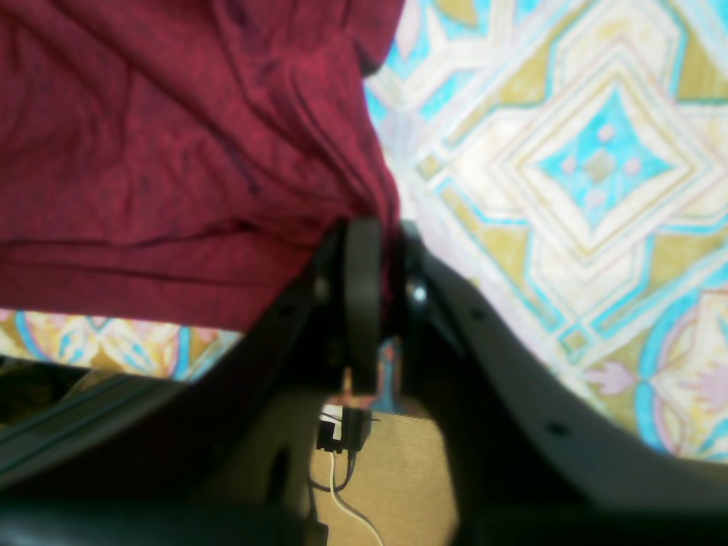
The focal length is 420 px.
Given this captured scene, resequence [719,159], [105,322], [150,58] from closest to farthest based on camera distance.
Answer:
[719,159]
[150,58]
[105,322]

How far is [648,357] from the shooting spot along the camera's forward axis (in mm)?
128

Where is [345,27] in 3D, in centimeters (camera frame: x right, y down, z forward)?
(-0.6, -7.8, 13.2)

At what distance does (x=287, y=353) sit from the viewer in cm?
7.3

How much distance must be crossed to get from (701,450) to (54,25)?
26.3 cm

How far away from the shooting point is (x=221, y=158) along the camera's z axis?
0.14 meters

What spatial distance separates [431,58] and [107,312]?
0.489 feet

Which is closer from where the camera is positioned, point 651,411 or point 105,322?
point 651,411

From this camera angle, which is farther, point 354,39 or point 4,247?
point 4,247

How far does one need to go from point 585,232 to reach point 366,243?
7.4 centimetres

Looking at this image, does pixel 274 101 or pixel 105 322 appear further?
pixel 105 322

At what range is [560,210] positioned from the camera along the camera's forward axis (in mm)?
128

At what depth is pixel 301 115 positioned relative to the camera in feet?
0.41

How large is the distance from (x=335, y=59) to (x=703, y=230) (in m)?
0.12

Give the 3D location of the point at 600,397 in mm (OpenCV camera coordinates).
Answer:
(77, 41, 132)

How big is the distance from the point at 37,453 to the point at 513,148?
1.044 ft

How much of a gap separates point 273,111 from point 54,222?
3.87 inches

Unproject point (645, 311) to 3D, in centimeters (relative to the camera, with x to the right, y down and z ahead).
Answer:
(8.8, 1.2, 12.6)

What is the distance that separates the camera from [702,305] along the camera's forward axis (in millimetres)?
122

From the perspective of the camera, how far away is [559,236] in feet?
0.42

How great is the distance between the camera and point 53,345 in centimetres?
17.7

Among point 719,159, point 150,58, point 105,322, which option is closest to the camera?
point 719,159

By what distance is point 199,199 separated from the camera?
14.5cm
